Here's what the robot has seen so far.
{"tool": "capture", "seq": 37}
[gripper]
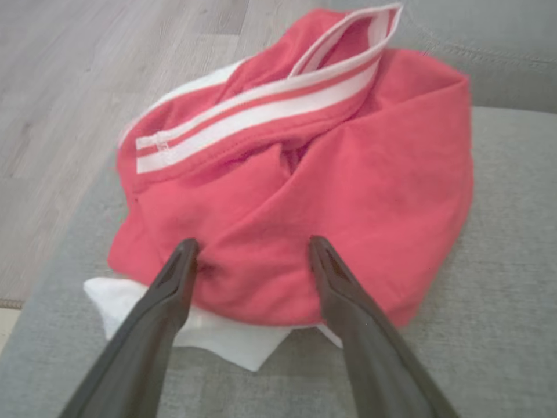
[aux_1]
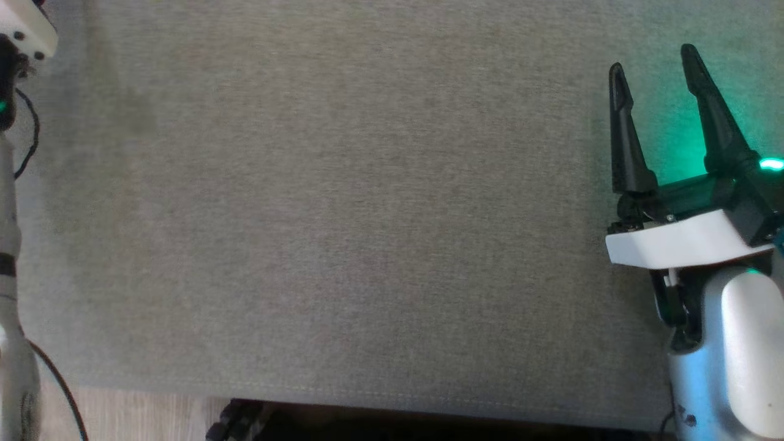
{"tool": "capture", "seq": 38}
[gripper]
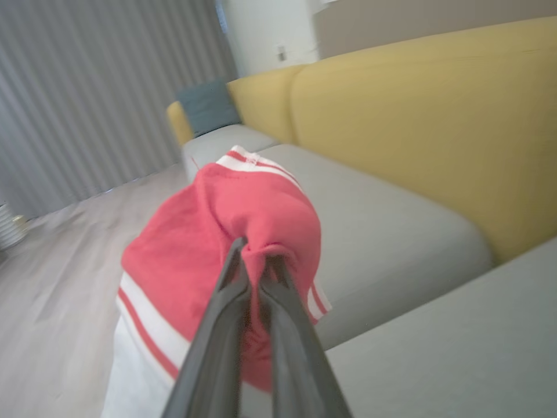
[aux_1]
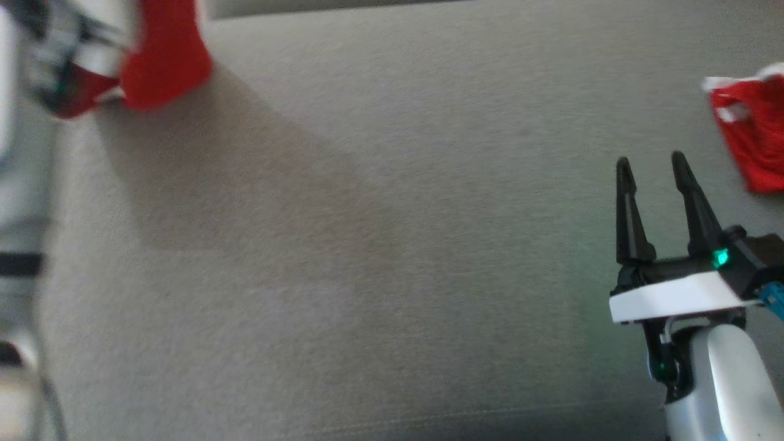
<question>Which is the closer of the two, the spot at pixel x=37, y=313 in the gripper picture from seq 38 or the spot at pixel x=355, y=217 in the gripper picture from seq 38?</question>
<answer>the spot at pixel x=355, y=217 in the gripper picture from seq 38</answer>
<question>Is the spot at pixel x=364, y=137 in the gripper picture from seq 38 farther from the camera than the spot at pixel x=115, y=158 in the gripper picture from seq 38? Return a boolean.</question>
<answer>false</answer>
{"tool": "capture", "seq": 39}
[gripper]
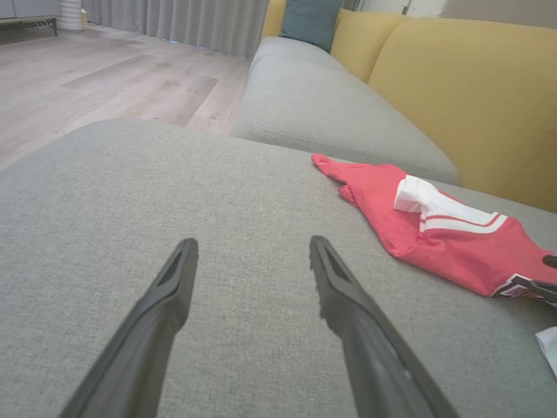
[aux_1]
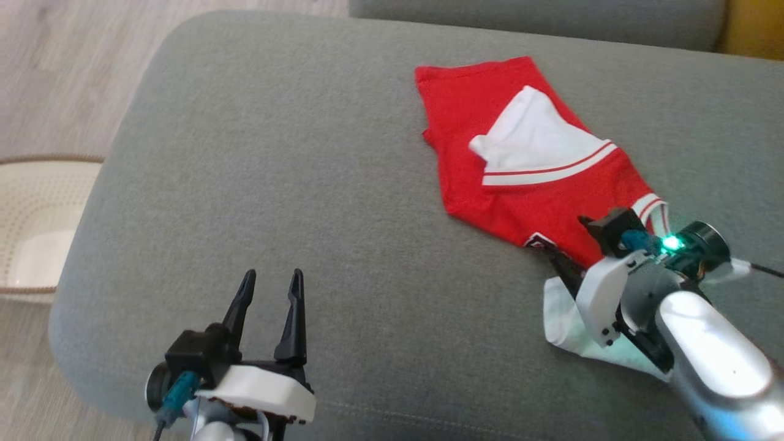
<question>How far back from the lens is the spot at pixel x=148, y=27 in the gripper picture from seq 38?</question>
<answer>113.4 inches</answer>
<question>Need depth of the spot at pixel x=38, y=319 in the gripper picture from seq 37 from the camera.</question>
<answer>4.9 inches</answer>
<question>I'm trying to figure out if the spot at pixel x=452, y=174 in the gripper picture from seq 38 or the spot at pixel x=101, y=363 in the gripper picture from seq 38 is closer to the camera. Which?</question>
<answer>the spot at pixel x=452, y=174 in the gripper picture from seq 38</answer>
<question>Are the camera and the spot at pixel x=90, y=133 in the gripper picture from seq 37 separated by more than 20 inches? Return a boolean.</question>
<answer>true</answer>
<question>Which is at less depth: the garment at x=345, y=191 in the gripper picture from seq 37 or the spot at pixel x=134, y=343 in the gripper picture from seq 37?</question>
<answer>the spot at pixel x=134, y=343 in the gripper picture from seq 37</answer>
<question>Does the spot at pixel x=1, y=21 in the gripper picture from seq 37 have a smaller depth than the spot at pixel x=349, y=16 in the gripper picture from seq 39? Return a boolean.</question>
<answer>true</answer>
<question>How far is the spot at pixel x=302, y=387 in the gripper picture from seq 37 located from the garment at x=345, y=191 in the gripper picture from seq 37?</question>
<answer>3.1 inches</answer>
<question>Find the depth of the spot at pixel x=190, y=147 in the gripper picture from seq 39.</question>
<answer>15.1 inches</answer>
